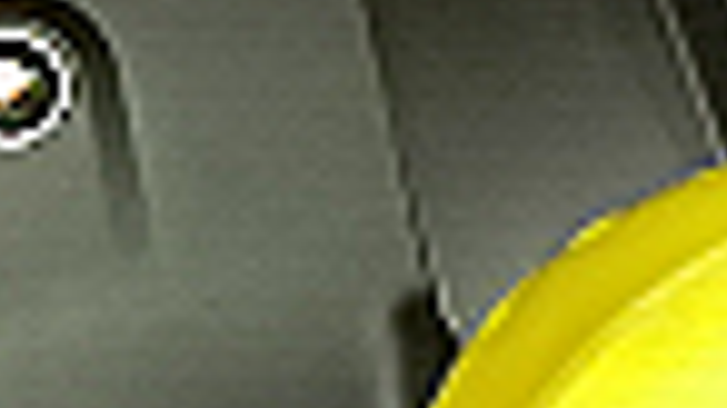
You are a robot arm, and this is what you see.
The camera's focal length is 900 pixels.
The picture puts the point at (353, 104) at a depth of 44.9 cm.
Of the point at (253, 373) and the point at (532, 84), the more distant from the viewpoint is the point at (532, 84).
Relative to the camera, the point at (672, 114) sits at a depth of 51.7 cm.
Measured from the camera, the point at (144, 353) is 40.9 cm away.
